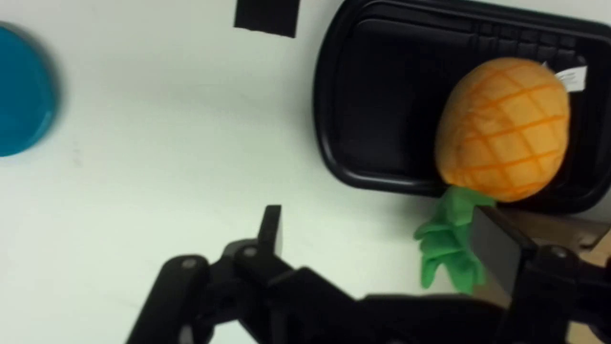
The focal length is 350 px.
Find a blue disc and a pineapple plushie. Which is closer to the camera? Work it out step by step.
Blue disc: at (21, 91), depth ~ 26.2 cm
Pineapple plushie: at (506, 129), depth ~ 22.1 cm
Comparison: 22.1 < 26.2
Closer: pineapple plushie
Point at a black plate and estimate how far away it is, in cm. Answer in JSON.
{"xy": [376, 109], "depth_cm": 29.1}
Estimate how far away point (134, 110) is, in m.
0.279
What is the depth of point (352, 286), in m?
0.301
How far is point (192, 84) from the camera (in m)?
0.281
